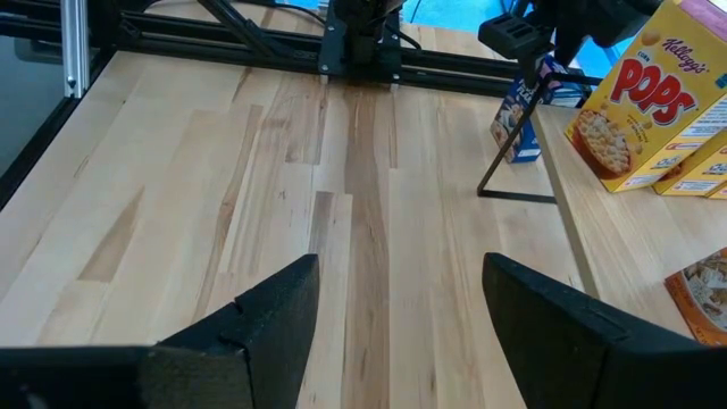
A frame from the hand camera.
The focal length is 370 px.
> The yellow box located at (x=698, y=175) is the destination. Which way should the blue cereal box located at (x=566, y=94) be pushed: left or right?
right
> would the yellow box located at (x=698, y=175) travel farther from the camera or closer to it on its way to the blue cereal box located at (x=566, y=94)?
farther
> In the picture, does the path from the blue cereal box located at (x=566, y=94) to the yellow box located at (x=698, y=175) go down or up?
down
